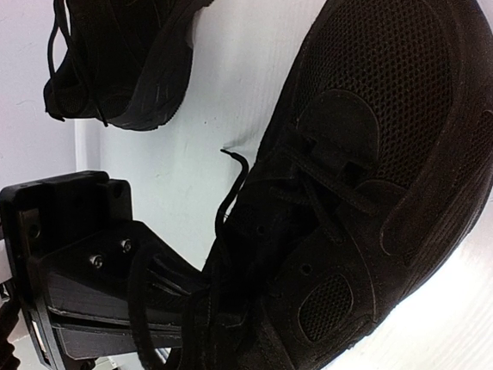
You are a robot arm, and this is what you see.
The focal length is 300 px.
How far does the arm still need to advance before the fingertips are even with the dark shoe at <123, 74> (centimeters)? 16.6
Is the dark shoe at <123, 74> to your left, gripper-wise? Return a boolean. True
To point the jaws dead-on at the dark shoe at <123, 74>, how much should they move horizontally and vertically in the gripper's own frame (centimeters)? left 7.0, then up 7.0
